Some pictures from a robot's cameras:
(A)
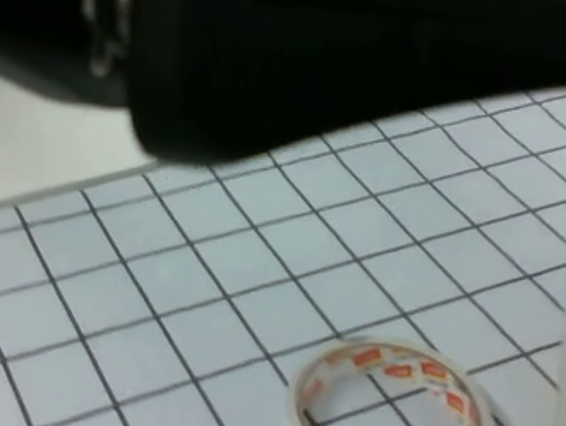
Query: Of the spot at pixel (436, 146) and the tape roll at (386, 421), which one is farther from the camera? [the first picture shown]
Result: Comparing how far the tape roll at (386, 421) and the spot at pixel (436, 146) are from the camera, the farther is the spot at pixel (436, 146).
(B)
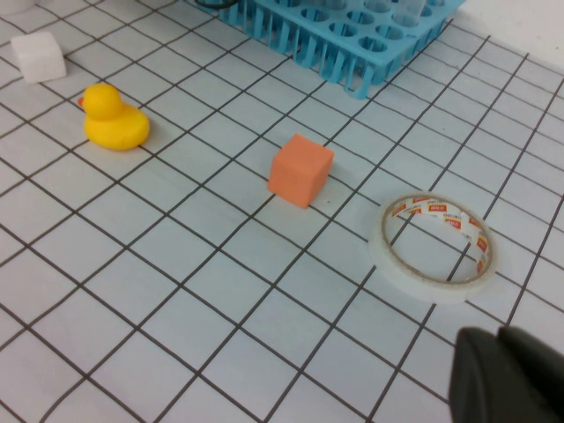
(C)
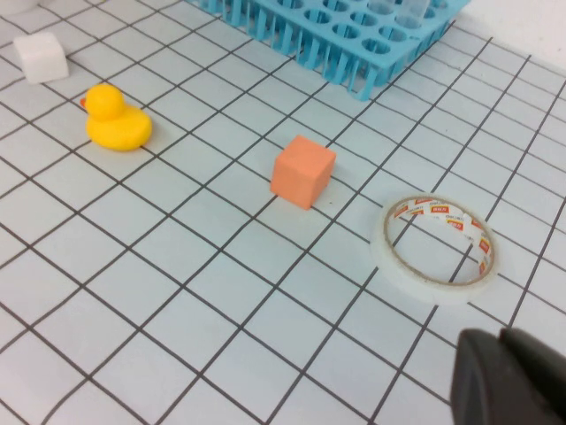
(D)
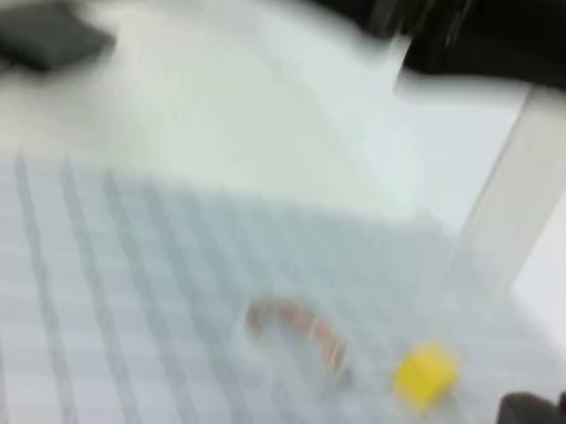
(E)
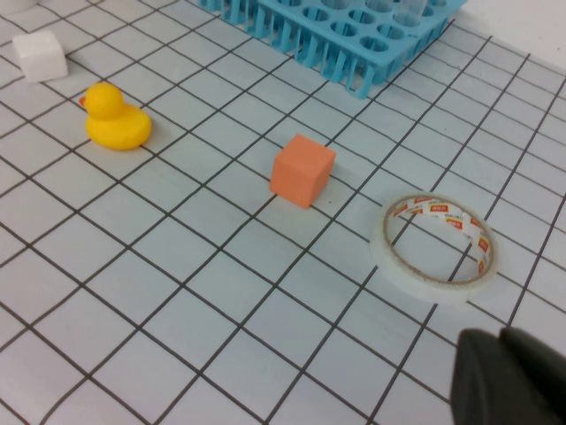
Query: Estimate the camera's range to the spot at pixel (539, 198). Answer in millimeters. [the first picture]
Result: The distance between the lens and the spot at pixel (539, 198) is 621 millimetres.
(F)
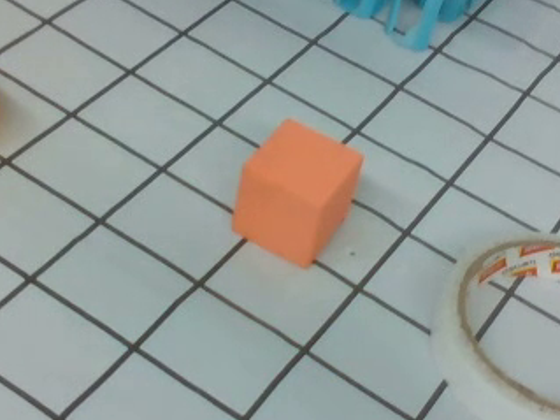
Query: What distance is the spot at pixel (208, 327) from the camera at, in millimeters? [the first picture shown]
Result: The camera is separated from the spot at pixel (208, 327) by 518 millimetres.
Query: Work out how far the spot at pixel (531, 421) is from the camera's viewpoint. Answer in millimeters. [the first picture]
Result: The spot at pixel (531, 421) sits 485 millimetres from the camera.
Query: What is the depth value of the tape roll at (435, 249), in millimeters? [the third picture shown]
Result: Relative to the camera, the tape roll at (435, 249) sits at a depth of 420 millimetres.
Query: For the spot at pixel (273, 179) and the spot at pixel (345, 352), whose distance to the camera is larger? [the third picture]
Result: Of the spot at pixel (273, 179) and the spot at pixel (345, 352), the one farther from the camera is the spot at pixel (273, 179).
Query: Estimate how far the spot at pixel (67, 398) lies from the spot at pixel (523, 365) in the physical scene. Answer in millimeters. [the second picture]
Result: The real-world distance between the spot at pixel (523, 365) and the spot at pixel (67, 398) is approximately 278 millimetres.
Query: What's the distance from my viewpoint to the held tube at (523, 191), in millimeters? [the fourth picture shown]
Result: The estimated depth of the held tube at (523, 191) from the camera is 833 millimetres.
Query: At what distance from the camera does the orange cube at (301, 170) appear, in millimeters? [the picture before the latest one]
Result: The range from the camera to the orange cube at (301, 170) is 398 millimetres.
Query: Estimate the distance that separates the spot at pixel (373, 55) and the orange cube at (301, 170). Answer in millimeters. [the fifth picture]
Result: In the real scene, the spot at pixel (373, 55) and the orange cube at (301, 170) are separated by 157 millimetres, point to point.
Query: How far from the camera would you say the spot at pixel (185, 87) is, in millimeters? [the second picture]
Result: The camera sees the spot at pixel (185, 87) at a depth of 494 millimetres.
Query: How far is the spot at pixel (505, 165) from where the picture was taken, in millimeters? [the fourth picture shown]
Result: The distance from the camera to the spot at pixel (505, 165) is 851 millimetres.
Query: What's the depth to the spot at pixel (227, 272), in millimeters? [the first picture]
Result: The spot at pixel (227, 272) is at a depth of 550 millimetres.
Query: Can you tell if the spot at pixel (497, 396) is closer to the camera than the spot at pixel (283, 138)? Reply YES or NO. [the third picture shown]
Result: YES
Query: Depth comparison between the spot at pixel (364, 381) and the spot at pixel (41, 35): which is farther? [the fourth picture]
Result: In terms of distance to the camera, between the spot at pixel (364, 381) and the spot at pixel (41, 35) the larger belongs to the spot at pixel (41, 35).
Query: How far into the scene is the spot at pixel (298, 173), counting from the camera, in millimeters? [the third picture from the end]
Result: As far as I can tell, the spot at pixel (298, 173) is 791 millimetres from the camera.
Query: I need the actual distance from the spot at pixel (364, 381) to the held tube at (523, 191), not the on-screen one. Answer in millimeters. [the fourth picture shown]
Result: The spot at pixel (364, 381) and the held tube at (523, 191) are 357 millimetres apart.
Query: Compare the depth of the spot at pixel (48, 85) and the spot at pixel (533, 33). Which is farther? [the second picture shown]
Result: For the spot at pixel (48, 85) versus the spot at pixel (533, 33), the deeper object is the spot at pixel (533, 33).
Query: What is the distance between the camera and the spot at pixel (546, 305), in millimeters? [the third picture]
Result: The spot at pixel (546, 305) lies at roughly 403 millimetres from the camera.
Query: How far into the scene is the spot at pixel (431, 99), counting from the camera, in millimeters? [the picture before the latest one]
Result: The z-distance from the camera to the spot at pixel (431, 99) is 542 millimetres.
